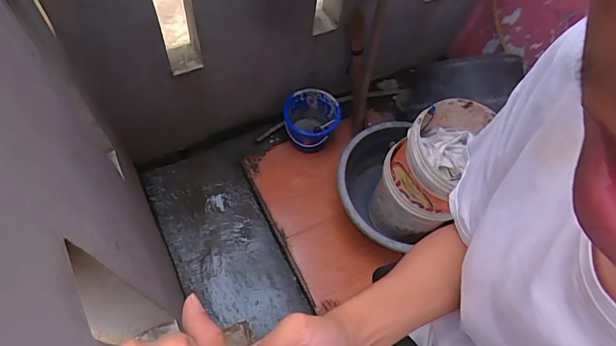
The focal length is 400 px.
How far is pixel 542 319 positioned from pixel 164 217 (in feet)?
5.080

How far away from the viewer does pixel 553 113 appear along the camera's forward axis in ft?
0.938

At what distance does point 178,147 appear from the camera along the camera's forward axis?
168.0cm

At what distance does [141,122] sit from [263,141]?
1.778ft

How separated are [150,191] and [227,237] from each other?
38.6cm

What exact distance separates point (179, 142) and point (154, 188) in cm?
22.3

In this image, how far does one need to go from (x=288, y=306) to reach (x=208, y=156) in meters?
0.746

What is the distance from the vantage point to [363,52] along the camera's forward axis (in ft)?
4.499

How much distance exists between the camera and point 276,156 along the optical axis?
5.670 ft

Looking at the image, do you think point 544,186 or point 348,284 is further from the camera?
point 348,284

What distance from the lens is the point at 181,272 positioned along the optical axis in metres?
1.508

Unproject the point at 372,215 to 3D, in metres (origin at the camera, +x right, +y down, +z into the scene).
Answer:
(0.257, 0.167, 1.579)

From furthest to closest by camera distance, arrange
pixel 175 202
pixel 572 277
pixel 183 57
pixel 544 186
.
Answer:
pixel 175 202, pixel 183 57, pixel 544 186, pixel 572 277

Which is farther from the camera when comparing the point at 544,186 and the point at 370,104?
the point at 370,104

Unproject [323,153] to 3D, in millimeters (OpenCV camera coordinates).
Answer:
(69, -87, 1753)

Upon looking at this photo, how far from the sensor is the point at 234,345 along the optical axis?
52.69 inches

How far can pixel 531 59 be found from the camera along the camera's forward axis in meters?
1.591

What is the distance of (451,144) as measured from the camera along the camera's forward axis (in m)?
1.259

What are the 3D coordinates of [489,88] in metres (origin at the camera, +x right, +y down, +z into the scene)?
(0.693, -0.322, 1.517)

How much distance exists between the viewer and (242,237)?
160.1cm

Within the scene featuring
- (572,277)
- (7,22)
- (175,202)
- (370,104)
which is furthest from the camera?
(370,104)

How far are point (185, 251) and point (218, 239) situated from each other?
132 mm
